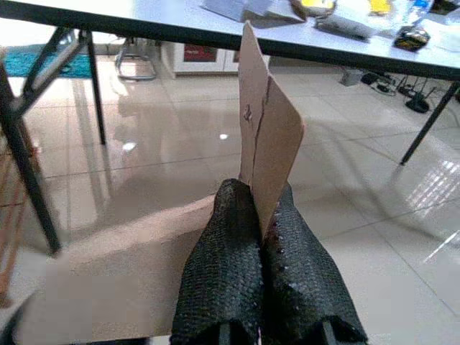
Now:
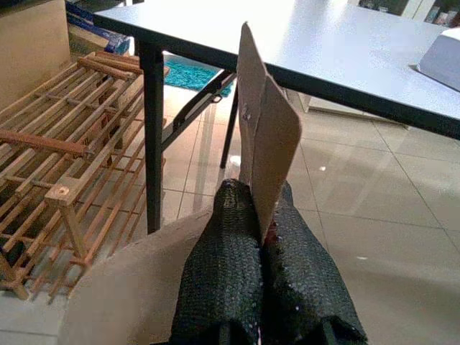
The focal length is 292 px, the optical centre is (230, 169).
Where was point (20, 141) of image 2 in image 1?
out of view
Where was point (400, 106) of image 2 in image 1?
[182, 27]
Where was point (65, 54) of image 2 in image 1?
out of view
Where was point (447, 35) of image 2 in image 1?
out of view
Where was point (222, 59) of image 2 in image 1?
[32, 10]
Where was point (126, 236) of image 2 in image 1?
[14, 228]
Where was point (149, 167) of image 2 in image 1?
[7, 138]
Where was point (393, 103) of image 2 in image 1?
[177, 26]
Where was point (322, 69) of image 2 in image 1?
[122, 9]
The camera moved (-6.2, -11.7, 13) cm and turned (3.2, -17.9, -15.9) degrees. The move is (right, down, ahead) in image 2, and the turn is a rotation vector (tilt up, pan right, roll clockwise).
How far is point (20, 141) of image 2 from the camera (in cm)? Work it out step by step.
Same point in image 1: out of view, so can't triangulate
Depth by eye: about 50.4 cm
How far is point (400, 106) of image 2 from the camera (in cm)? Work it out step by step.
Same point in image 1: (182, 27)
Lens distortion: small
Corrected for the turn = (182, 27) rotated by (-3.2, 17.9, 15.9) degrees = (311, 49)
Disparity in x = 311 - 400 = -89 px
Pixels from centre = 311 - 230 = 81 px
Depth = (focal length * move right - pixels from centre * move ahead) / disparity = (292 * (-6.2) - 81 * 13) / (-89) = (-1810.4 - 1053) / (-89) = -2863.4 / (-89) = 32.2 cm
